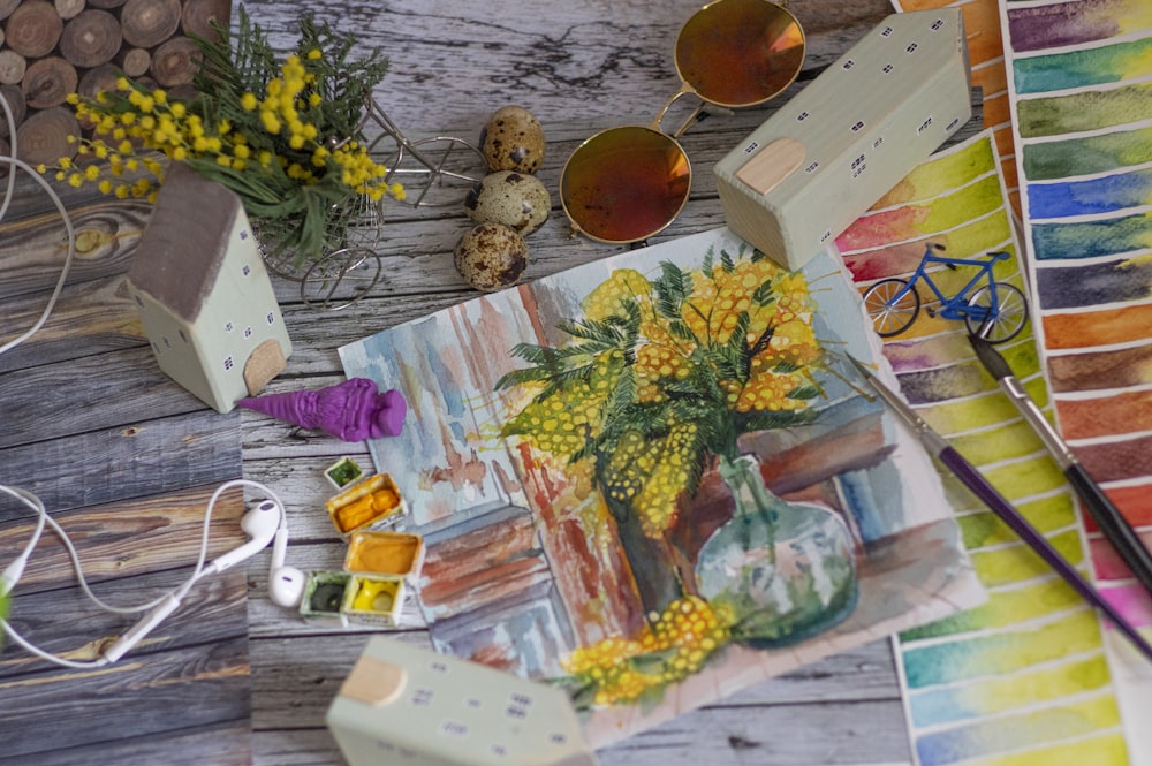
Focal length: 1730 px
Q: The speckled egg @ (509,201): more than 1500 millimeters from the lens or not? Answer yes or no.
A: no
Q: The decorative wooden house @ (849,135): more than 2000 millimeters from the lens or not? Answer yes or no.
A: no
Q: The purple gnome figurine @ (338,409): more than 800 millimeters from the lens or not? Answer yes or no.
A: no
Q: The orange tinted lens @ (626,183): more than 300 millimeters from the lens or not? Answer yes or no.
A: yes
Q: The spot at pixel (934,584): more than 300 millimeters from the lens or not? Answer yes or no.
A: yes
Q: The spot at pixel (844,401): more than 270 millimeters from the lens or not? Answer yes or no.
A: yes
